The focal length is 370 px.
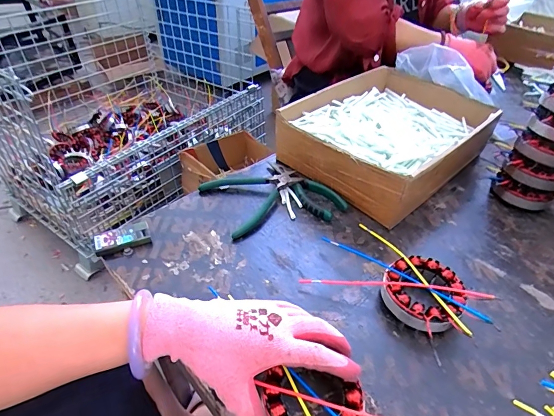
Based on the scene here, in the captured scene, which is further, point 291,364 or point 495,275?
point 495,275

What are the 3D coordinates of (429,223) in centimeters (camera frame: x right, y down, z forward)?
(21.8, 2.2, 52.3)

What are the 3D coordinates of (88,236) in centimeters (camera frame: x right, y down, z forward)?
(-53.1, 8.0, 103.2)

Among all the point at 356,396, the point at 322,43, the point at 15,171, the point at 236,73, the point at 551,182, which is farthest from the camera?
the point at 236,73

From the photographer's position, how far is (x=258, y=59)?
78.50 inches

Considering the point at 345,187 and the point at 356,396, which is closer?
the point at 356,396

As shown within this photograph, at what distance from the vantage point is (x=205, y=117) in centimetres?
119.7

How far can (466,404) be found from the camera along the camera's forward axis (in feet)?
1.104

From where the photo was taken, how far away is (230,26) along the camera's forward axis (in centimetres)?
130.5

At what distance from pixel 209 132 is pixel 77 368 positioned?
1069 mm

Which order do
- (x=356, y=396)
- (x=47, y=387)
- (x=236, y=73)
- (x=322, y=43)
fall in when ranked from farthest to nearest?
(x=236, y=73)
(x=322, y=43)
(x=356, y=396)
(x=47, y=387)

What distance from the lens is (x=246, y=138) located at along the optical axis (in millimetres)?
1252

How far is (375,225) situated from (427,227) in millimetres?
74

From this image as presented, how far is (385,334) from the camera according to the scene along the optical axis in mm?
393

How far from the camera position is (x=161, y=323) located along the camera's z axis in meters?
0.280

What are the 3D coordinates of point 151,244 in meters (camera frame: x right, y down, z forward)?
(-0.163, 0.047, 0.472)

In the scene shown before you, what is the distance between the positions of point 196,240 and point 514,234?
17.44 inches

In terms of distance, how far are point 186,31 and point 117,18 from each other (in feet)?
1.181

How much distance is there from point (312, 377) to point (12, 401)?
244 millimetres

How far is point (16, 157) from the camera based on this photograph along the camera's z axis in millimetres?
1097

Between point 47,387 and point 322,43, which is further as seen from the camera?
point 322,43

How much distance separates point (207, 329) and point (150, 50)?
5.146ft

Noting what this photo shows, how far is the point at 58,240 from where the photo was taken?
46.16 inches
